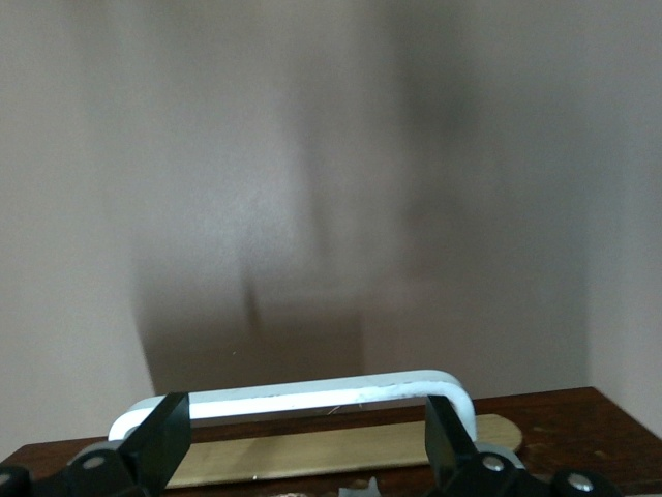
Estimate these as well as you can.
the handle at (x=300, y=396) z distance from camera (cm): 16.2
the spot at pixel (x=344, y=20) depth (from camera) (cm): 27.2
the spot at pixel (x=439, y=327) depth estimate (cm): 31.6
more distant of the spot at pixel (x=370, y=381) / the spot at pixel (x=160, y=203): spot at pixel (x=160, y=203)
